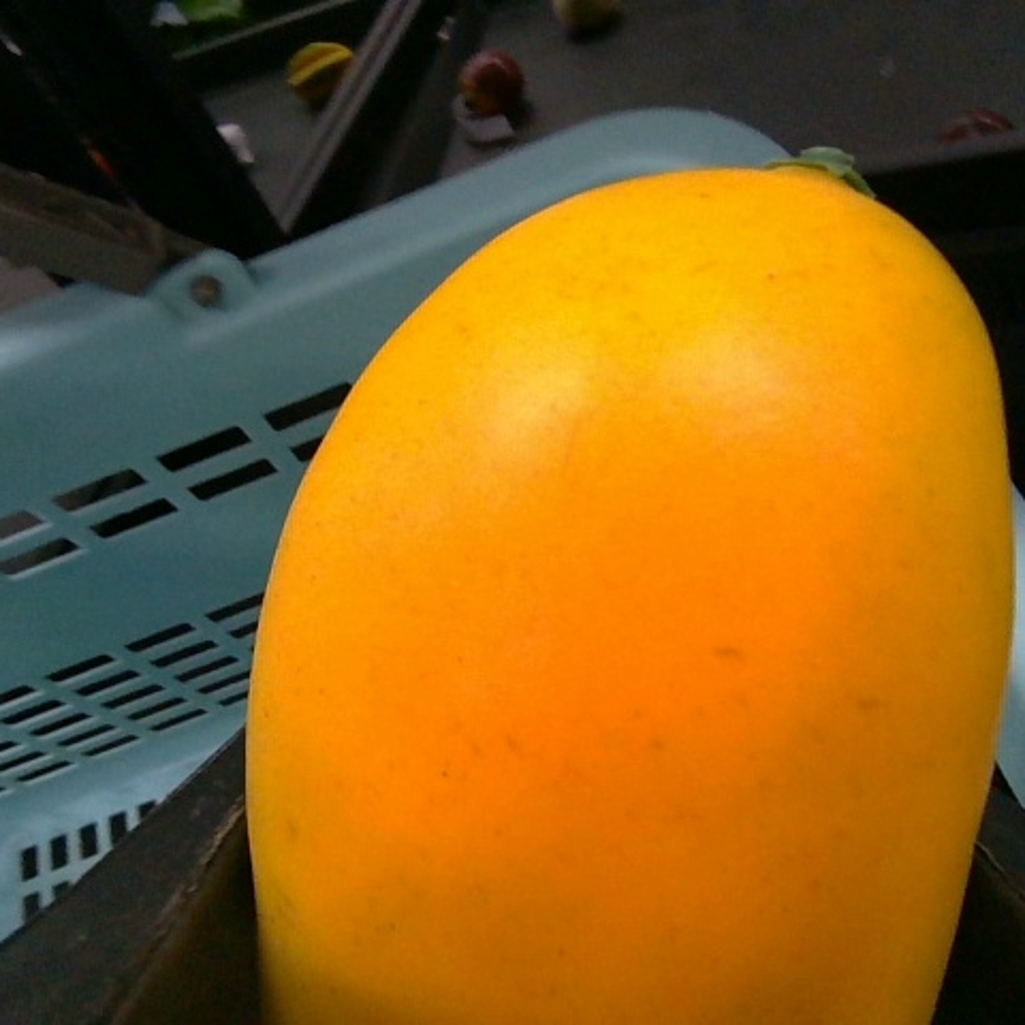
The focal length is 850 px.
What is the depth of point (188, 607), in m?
0.270
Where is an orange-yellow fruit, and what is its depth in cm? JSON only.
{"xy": [628, 673], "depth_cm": 5.9}
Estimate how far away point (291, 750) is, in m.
0.067
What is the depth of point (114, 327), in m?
0.188
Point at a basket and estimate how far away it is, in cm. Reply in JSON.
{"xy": [60, 485], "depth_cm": 21.4}
